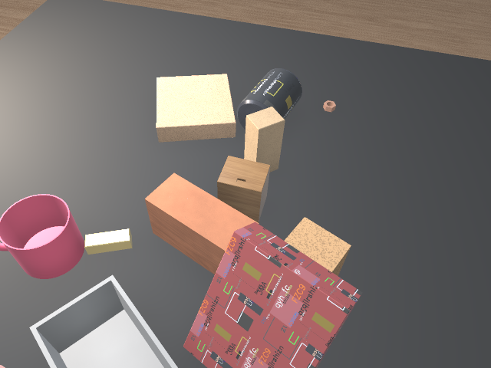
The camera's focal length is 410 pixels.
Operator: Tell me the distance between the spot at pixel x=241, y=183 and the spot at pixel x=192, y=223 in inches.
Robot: 3.6 inches
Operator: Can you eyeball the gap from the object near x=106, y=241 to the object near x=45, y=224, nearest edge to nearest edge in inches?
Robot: 0.2 inches
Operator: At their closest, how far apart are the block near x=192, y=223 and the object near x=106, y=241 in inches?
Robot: 1.1 inches
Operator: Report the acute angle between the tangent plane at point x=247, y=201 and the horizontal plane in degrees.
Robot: 90°
